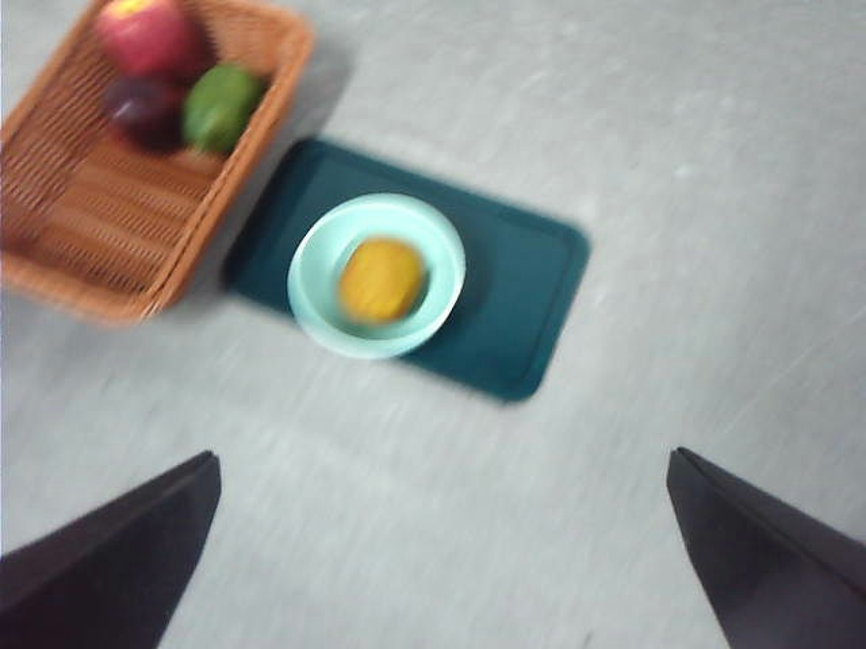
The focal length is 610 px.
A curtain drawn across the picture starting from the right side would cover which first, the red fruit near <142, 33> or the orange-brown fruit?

the orange-brown fruit

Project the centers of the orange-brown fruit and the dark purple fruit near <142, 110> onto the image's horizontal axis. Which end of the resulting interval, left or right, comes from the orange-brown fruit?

right

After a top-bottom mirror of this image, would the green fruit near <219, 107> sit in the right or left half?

left

